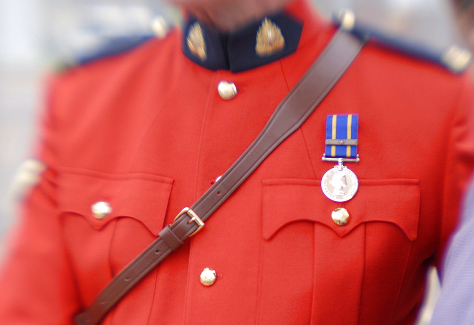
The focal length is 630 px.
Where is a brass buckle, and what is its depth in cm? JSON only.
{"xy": [192, 219], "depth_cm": 63.3}
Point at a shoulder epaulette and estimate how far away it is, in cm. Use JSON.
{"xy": [405, 45], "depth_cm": 66.3}
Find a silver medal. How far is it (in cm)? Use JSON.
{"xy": [339, 183], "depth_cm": 62.5}
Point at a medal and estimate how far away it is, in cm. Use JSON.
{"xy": [341, 154], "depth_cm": 63.1}
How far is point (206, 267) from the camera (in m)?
0.63
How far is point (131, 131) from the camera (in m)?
0.69
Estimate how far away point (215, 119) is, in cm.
66.4
